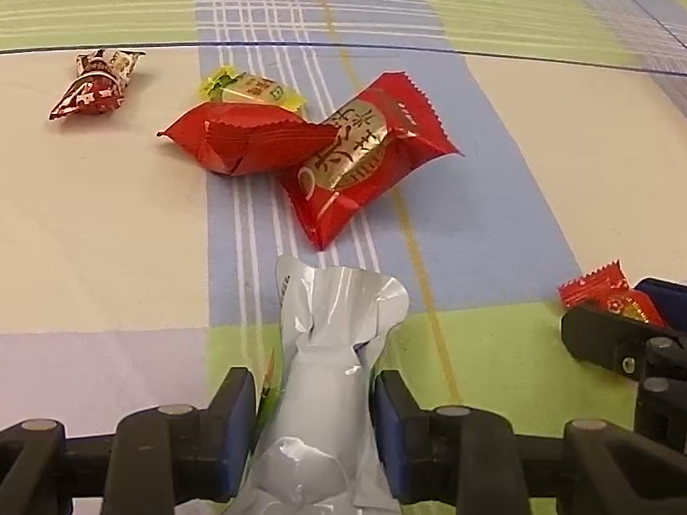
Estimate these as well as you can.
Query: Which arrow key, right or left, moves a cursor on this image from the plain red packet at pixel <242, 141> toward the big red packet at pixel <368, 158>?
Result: right
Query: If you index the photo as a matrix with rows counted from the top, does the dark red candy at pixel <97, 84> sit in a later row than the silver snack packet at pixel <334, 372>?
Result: no
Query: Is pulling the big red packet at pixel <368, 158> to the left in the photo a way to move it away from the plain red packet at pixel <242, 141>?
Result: no
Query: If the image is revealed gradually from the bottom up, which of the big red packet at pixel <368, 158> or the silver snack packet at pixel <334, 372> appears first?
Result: the silver snack packet
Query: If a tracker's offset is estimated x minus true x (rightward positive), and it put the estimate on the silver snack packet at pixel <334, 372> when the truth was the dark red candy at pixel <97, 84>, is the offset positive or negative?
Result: positive
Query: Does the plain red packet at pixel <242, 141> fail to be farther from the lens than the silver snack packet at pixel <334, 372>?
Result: no
